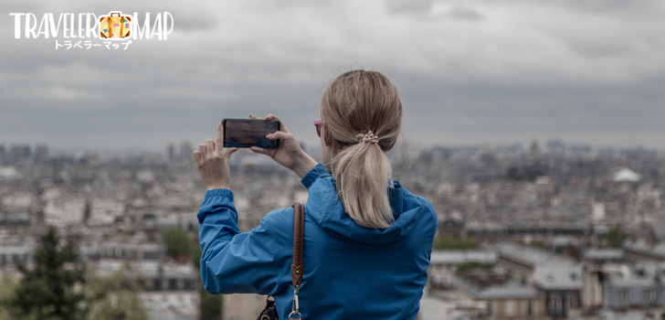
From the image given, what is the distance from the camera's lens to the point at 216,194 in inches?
70.1

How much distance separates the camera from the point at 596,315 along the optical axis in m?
23.8

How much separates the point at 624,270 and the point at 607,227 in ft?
102

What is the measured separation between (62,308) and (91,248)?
29.6m

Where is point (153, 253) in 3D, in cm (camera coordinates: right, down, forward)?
(-1079, 563, 4075)

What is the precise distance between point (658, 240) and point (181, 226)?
120 ft

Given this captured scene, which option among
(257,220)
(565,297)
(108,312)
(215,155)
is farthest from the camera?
(257,220)

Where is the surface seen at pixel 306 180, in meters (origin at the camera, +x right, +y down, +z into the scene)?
(-0.07, 0.06, 1.95)

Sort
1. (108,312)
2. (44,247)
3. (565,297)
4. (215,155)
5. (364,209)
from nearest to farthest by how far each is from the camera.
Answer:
(364,209) → (215,155) → (44,247) → (108,312) → (565,297)

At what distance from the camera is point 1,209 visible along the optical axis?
77.3 meters

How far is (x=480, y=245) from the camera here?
4897 centimetres

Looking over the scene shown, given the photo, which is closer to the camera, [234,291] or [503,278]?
[234,291]

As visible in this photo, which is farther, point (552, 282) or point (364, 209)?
point (552, 282)

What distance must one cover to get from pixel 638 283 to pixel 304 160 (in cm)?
2749

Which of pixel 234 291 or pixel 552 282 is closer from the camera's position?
pixel 234 291

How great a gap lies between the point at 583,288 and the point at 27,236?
133 ft

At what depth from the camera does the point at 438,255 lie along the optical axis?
3962cm

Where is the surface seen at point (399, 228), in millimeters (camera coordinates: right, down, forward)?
(160, 162, 1613)

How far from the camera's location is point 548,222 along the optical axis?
210ft

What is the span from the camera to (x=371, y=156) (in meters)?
1.57

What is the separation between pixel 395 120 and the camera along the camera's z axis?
1703 millimetres

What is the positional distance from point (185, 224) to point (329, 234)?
58.1m

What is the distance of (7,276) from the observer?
19.7 meters
